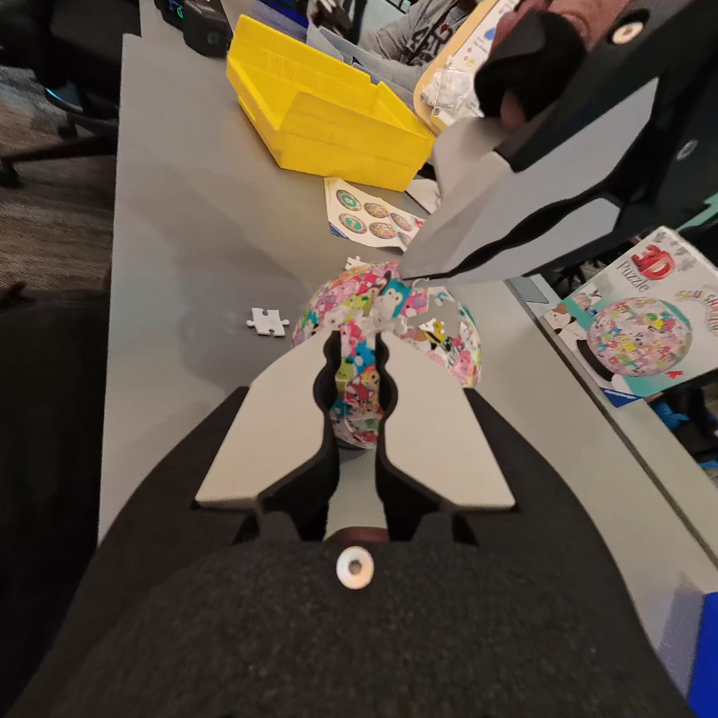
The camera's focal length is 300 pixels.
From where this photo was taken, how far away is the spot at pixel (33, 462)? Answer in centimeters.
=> 21.3 cm
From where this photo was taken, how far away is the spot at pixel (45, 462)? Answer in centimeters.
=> 21.7 cm
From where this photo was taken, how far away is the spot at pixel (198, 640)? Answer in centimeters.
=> 4.1 cm
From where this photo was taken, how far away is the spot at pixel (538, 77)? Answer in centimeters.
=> 9.7 cm
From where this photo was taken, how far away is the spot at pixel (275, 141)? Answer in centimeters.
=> 40.4 cm
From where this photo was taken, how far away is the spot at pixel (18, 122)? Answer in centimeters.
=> 118.4 cm
